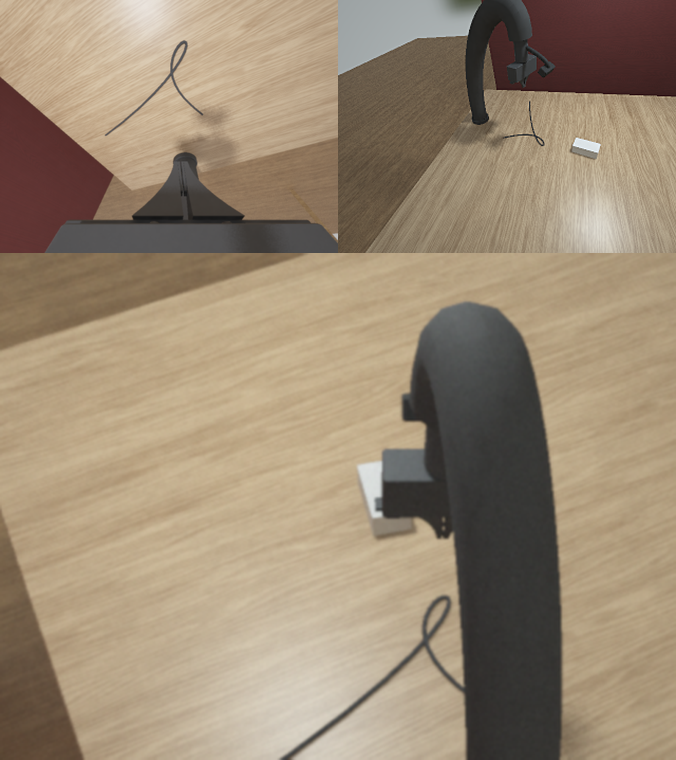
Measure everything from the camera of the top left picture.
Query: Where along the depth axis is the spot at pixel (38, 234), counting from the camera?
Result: Around 39.4 centimetres.
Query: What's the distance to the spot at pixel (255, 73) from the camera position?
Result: Around 28.2 centimetres.
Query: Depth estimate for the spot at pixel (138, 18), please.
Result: Around 23.3 centimetres.
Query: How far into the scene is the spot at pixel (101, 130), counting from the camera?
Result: Around 38.5 centimetres.
